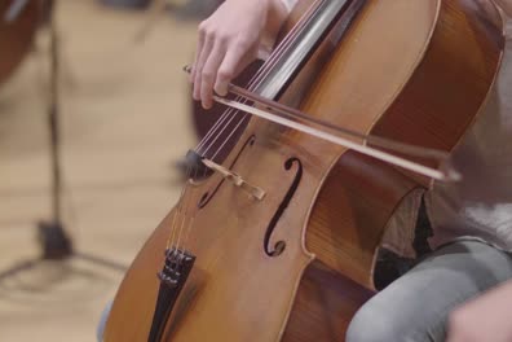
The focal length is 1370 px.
Compute the real length of the cello f-hole at (x=282, y=210). A rough figure will do. Write numbers in words.
thirteen centimetres
What is the true length of the cello bridge at (x=235, y=180), not its size in pixels? A rough figure will do. Write numbers in words.
nine centimetres
please estimate depth for the cello f-hole at (x=282, y=210)
A rough figure will do. Write numbers in words.
one hundred seventy-three centimetres
What's the range from the camera to the cello bridge at (x=235, y=180)? A rough figure will do. Write numbers in words.
one hundred seventy-nine centimetres
